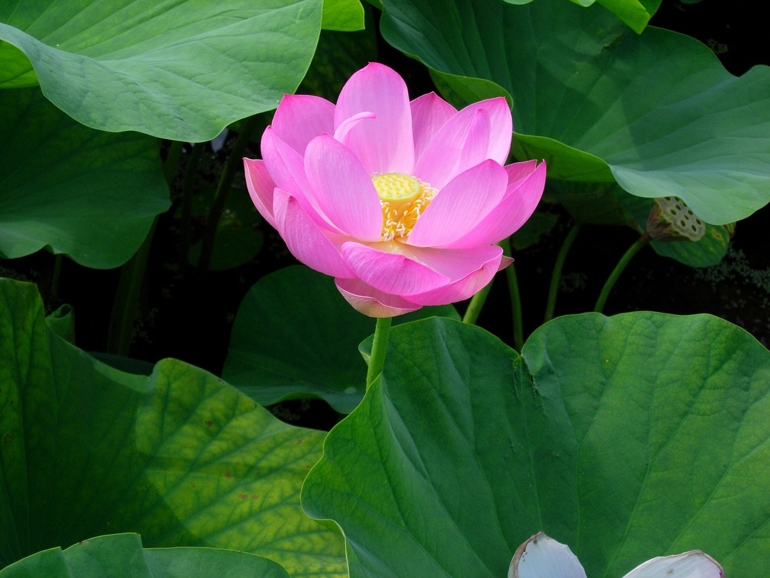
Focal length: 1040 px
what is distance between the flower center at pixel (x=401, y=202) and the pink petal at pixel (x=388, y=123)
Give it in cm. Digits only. 6.5
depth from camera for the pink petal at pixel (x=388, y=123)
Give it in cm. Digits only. 73.0
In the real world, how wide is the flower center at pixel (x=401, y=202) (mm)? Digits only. 44
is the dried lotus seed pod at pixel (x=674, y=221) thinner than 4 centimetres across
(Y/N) N
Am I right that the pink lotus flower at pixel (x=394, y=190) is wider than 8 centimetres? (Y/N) Y
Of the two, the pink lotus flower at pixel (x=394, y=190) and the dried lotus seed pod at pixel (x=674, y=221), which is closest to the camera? pink lotus flower
